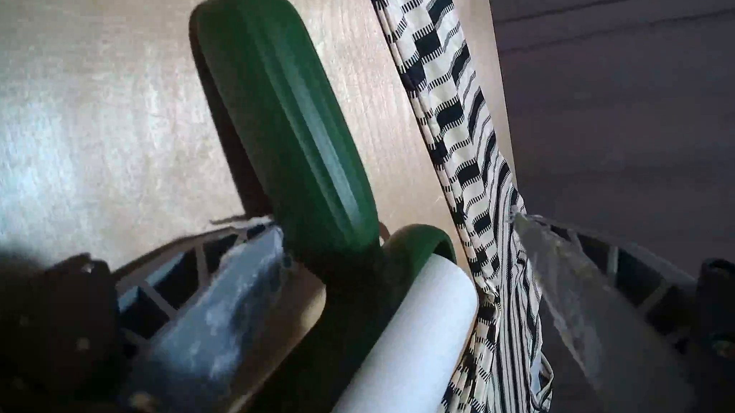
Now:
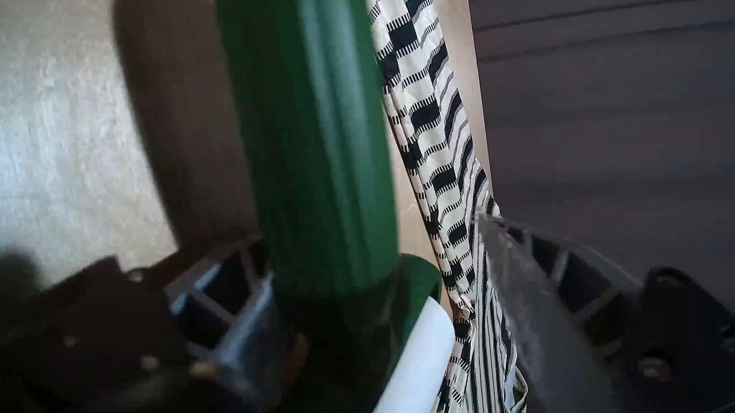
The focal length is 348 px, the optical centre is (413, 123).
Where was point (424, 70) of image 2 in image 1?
[448, 73]
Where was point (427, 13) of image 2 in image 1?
[449, 18]
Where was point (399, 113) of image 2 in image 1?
[426, 114]
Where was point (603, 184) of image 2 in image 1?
[629, 173]
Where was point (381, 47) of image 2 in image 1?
[408, 56]
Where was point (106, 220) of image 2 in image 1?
[202, 214]
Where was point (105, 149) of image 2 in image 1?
[201, 159]
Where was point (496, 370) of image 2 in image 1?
[522, 354]
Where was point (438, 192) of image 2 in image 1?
[463, 185]
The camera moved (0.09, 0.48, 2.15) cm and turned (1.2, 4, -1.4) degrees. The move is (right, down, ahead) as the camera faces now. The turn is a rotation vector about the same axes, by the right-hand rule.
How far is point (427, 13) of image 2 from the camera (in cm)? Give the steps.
Same point in image 1: (449, 18)
Lens distortion: small
With the camera's turn undone = (449, 18) rotated by (-1.2, -4, 1.4) degrees = (427, 27)
Disparity in y = 27 - 13 = 14 px
Pixels from centre = 27 - 123 = -96 px
Depth = (focal length · move down - pixels from centre · move ahead) / disparity = (348 · 0.48 - (-96) · 2.15) / 14 = (167.04 - (-206.4)) / 14 = 373.44 / 14 = 26.7 cm
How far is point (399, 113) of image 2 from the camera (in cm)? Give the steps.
Same point in image 1: (426, 114)
Lens distortion: small
With the camera's turn undone = (426, 114) rotated by (-1.2, -4, 1.4) degrees = (402, 121)
Disparity in y = 121 - 113 = 8 px, too small to triangulate
Depth by eye ≈ 19.8 cm
